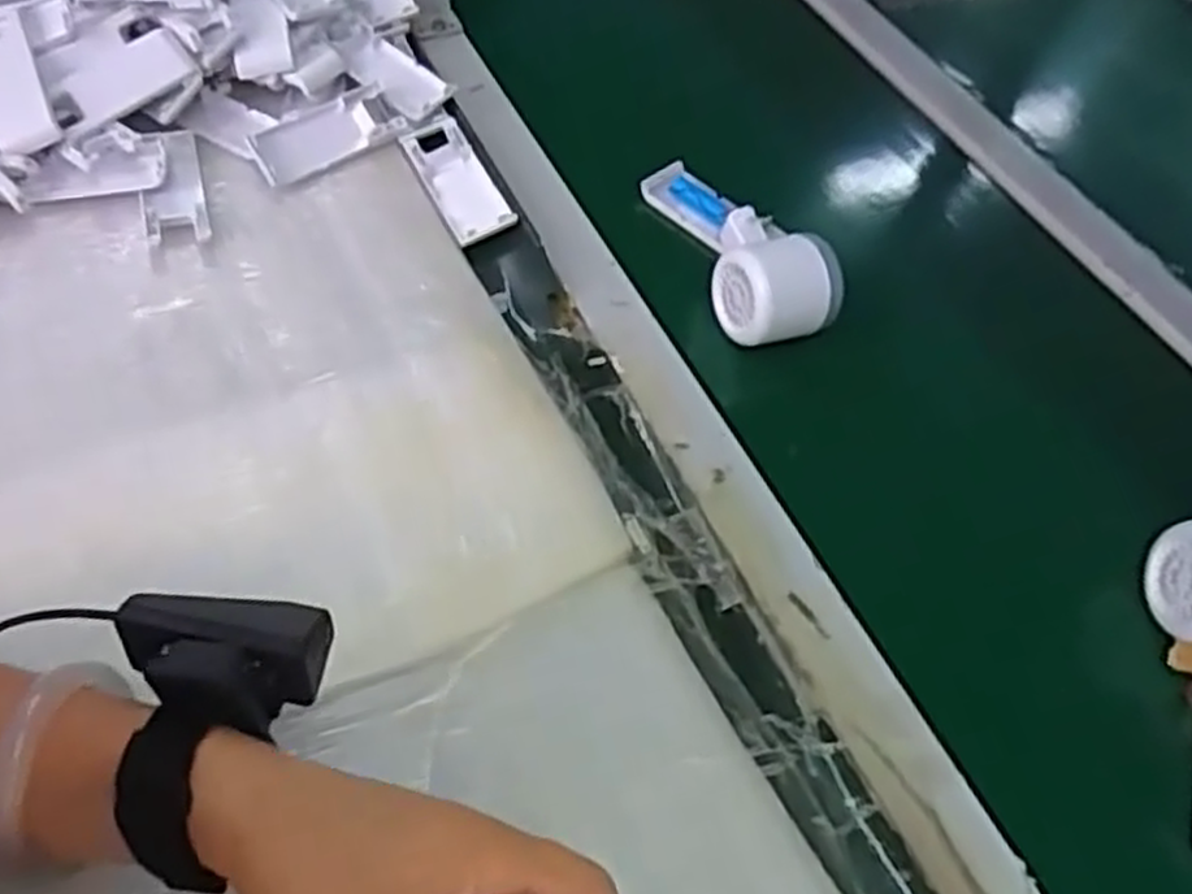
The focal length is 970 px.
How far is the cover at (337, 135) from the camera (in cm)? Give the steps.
Opposite edges: (258, 168), (389, 107)
Actual size ≈ 9.5 cm
Size in pixels = sqrt((389 - 258)^2 + (168 - 107)^2) = 145 px
Depth = focal length * actual size / size in pixels = 970 * 9.5 / 145 = 63.6 cm
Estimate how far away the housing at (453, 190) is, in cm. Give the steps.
Opposite edges: (424, 127), (494, 238)
Actual size ≈ 8.5 cm
Size in pixels = sqrt((494 - 424)^2 + (238 - 127)^2) = 131 px
Depth = focal length * actual size / size in pixels = 970 * 8.5 / 131 = 62.9 cm
